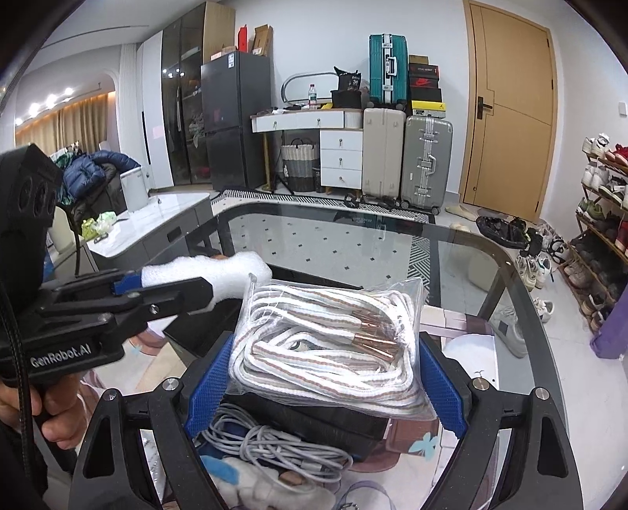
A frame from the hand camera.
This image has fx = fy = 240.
- In terms of depth, which comes first from the camera: the point at (318, 132) or the point at (302, 464)?
- The point at (302, 464)
- Which is further into the scene, the point at (450, 278) or the point at (359, 458)?
- The point at (450, 278)
- From this vantage point, how far off is the point at (408, 308)?
- Approx. 10.9 cm
- Between the point at (302, 464) and the point at (381, 373), how far is it?
- Approx. 10.4 cm
